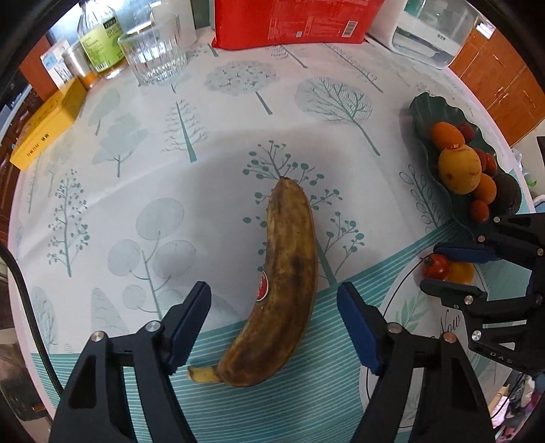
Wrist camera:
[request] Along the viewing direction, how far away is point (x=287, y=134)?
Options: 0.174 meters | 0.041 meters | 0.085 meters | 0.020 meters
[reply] 0.174 meters
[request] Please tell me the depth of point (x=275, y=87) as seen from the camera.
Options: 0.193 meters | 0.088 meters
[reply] 0.193 meters
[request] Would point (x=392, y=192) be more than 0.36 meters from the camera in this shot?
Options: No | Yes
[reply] No
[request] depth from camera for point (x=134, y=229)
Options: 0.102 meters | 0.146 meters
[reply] 0.146 meters
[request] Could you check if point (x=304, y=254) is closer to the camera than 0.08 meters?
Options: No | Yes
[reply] No
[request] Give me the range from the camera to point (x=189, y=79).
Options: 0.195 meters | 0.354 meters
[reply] 0.195 meters
